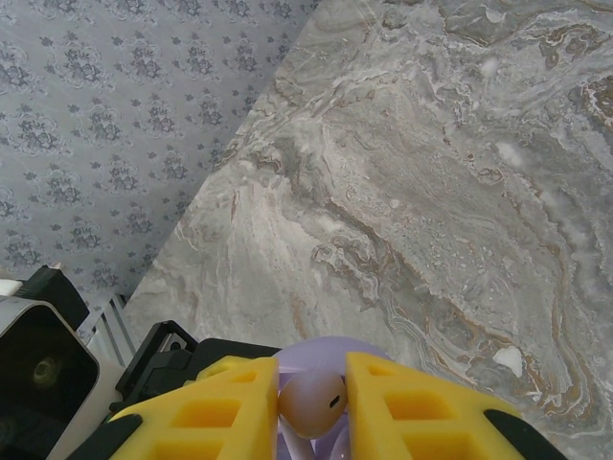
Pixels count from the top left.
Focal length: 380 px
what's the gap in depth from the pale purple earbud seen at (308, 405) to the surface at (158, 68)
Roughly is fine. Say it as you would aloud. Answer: Four hundred ninety-eight millimetres.
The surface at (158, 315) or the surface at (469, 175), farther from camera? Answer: The surface at (158, 315).
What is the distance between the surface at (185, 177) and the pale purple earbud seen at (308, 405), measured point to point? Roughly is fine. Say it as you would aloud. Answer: Six hundred fifty-one millimetres.
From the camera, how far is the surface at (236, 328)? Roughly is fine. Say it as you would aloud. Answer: Four hundred sixty-one millimetres.
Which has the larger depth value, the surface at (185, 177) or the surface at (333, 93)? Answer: The surface at (185, 177).
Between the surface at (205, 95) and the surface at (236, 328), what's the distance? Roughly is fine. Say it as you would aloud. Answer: Four hundred eight millimetres.
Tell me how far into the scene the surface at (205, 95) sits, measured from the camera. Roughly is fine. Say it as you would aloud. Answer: Six hundred forty-four millimetres.
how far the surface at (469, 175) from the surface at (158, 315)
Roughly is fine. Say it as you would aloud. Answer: Four hundred seventy-eight millimetres.
